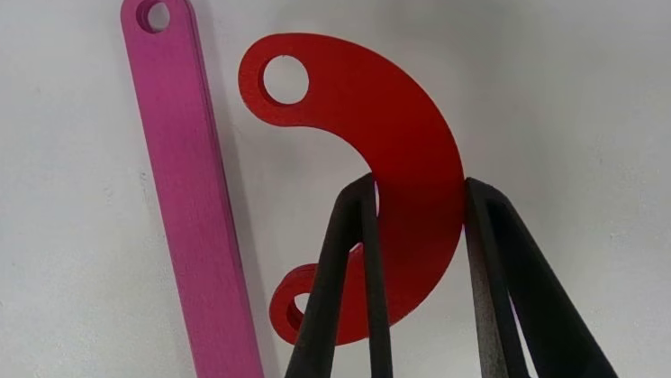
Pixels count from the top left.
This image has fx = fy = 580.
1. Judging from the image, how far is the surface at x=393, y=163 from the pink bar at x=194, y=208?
69 mm.
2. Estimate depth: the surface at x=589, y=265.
165 mm.
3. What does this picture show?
A black two-fingered gripper is positioned around a red curved piece with a hole at each end, beside a long pink bar on a white surface.
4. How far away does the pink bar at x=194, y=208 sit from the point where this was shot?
168 mm.
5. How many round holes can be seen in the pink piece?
There is one round hole visible in the pink piece.
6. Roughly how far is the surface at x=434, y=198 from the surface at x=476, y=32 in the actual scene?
61 mm.
